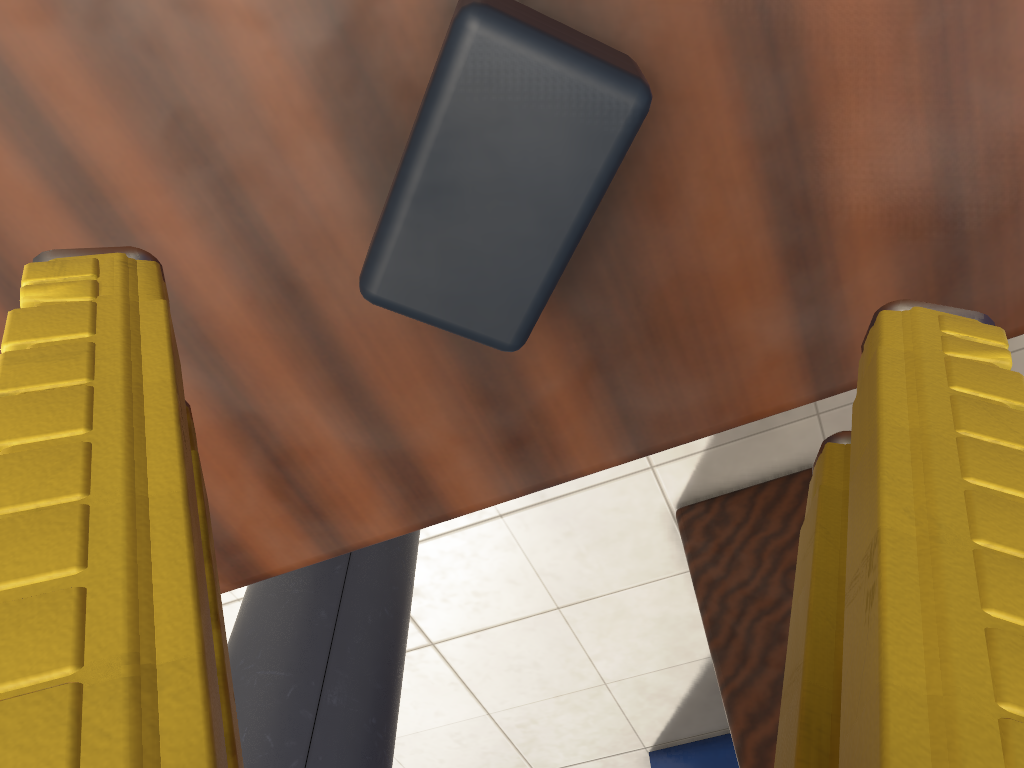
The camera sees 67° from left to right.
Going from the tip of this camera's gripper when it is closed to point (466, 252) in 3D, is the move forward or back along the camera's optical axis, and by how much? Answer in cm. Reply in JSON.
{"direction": "forward", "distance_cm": 6.0}

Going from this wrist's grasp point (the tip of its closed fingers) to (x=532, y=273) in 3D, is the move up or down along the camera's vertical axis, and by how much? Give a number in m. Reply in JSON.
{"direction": "up", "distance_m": 0.028}

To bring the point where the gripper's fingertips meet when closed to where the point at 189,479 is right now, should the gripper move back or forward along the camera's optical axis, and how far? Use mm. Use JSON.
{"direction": "back", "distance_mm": 56}

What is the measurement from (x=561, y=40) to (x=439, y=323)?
8.1 cm

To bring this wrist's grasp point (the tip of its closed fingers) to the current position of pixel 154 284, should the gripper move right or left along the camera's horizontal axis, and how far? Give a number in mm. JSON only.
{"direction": "left", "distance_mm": 58}

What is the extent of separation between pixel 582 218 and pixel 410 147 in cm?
4.7

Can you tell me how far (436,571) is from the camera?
61.39 inches

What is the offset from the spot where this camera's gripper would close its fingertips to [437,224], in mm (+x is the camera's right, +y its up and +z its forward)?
(-21, 40, 55)

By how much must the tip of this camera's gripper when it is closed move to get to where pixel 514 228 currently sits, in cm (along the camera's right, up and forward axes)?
(0.0, 3.9, 5.6)

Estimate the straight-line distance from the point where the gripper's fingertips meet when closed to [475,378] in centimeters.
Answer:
12.6

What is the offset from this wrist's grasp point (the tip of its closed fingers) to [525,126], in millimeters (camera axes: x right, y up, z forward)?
(2, 60, 40)

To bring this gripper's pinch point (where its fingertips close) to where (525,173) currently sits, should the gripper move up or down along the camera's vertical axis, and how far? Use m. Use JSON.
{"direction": "up", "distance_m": 0.051}

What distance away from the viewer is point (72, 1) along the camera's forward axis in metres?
0.201

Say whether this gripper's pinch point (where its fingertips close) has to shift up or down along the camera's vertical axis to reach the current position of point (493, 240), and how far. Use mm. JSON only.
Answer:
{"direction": "up", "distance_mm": 36}

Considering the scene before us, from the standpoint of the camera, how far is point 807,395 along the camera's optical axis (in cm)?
27.8

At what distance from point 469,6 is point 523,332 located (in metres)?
0.086

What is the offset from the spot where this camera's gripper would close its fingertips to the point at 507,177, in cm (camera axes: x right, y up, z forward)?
(-0.2, 5.0, 4.8)

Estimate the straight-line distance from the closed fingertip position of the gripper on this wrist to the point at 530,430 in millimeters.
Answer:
140

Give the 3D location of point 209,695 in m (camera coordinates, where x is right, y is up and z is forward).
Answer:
(-0.026, -0.027, 0.066)

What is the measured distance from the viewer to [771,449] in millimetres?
1380
